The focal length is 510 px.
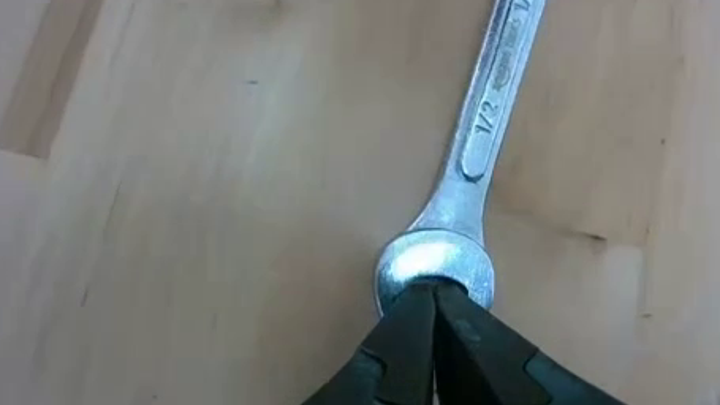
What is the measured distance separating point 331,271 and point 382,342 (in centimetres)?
1.6

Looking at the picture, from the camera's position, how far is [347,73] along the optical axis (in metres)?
0.088

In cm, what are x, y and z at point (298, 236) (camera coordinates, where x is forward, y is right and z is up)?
(8.5, -1.0, -0.6)

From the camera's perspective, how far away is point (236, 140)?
3.39 inches

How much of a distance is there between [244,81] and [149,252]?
3.4 cm

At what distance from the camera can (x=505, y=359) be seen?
7.0 cm

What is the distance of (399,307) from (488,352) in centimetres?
1.8

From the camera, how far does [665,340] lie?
3.39 inches

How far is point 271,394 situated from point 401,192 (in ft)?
0.133

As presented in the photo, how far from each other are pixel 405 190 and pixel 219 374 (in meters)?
0.044

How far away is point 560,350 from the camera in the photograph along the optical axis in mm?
86

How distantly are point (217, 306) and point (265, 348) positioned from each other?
11 millimetres

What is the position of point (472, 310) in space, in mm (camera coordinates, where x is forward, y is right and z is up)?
(87, 19, -19)

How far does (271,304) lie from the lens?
0.279 ft

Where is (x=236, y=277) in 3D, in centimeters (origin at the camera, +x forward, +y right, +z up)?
(8.5, -2.0, -1.2)

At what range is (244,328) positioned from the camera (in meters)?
0.085

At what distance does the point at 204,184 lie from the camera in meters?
0.086

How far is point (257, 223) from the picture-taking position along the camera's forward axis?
8.5 centimetres
